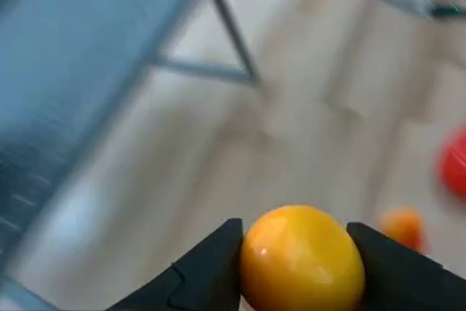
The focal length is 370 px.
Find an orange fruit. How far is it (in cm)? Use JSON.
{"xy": [302, 271], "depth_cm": 7.4}
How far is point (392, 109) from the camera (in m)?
0.34
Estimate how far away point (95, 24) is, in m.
0.30
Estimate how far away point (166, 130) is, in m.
0.41
